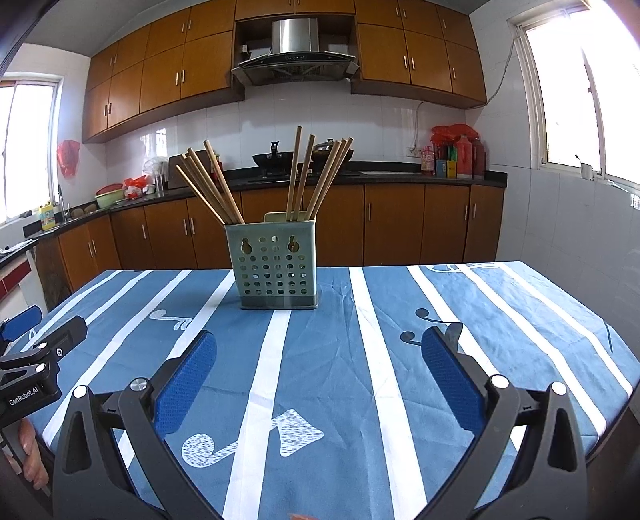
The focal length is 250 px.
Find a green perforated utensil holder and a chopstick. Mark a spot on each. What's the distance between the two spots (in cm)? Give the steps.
Green perforated utensil holder: pixel (272, 253), depth ≈ 35.7 cm
Chopstick: pixel (290, 195), depth ≈ 31.6 cm
Offset in the image plane ≈ 8.1 cm
Depth offset = 35.7 - 31.6 = 4.1 cm
Straight-line distance = √(offset in the image plane² + depth offset²) = √(8.1² + 4.1²) = 9.1 cm
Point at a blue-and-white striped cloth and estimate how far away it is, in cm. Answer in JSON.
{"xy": [316, 414], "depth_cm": 20.9}
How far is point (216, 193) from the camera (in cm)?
30.2
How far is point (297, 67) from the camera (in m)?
1.36
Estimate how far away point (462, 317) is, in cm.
34.2
